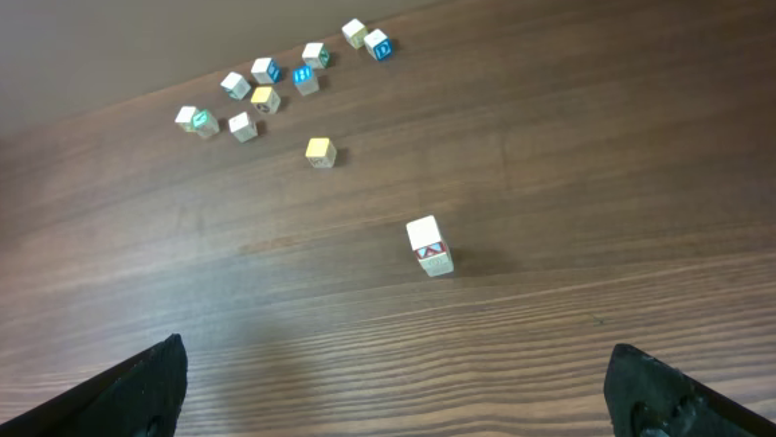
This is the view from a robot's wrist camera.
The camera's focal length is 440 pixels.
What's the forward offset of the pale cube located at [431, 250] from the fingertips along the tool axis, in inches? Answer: Roughly 12.1 in.
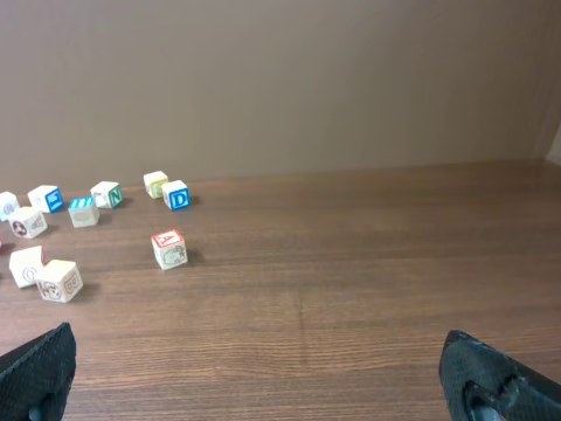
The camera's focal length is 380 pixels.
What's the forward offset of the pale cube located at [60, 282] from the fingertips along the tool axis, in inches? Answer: Roughly 9.3 in.
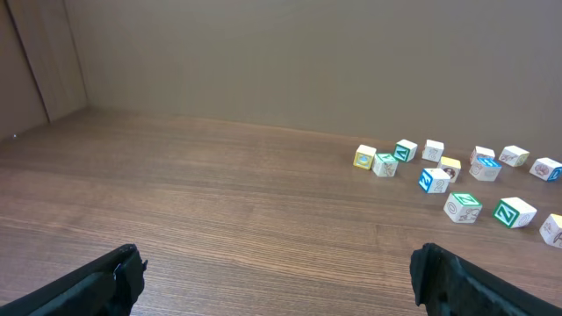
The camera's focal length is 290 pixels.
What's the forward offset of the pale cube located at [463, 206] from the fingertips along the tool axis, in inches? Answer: Roughly 9.7 in.
